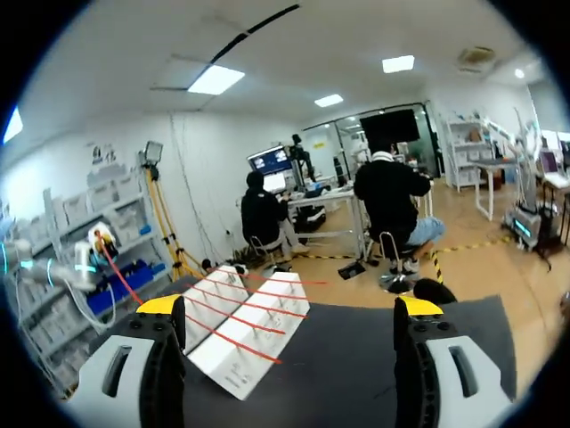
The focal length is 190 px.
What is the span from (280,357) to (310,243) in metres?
2.437

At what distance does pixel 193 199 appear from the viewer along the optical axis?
255.2 centimetres

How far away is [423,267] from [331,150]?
497.3 cm

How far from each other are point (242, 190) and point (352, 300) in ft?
9.072

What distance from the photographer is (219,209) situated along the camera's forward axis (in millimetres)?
2961

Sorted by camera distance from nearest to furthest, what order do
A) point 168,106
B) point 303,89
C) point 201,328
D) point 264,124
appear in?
point 201,328
point 168,106
point 303,89
point 264,124

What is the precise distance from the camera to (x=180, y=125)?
2350mm

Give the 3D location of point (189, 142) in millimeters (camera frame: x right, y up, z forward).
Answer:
(-1608, 1212, 2509)

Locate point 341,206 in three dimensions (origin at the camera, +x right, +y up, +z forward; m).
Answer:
(1.183, 0.274, 4.207)

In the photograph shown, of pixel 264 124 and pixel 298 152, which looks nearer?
pixel 298 152

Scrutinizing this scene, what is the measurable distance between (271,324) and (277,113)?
4821 millimetres

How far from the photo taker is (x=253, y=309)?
0.310 metres

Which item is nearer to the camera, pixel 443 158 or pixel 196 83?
pixel 196 83

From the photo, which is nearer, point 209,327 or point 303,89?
point 209,327

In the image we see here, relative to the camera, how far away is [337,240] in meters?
2.558

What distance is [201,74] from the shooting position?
1.615m

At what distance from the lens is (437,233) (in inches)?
46.39

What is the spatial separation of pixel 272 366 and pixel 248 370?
6.5 centimetres

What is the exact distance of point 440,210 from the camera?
2.297 meters

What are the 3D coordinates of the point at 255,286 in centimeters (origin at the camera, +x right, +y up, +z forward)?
(-39.2, -76.6, 198.6)

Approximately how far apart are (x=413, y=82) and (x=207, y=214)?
5067 mm

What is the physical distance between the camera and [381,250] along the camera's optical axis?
47.66 inches

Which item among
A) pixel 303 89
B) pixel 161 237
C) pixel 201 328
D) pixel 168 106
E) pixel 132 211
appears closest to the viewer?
pixel 201 328
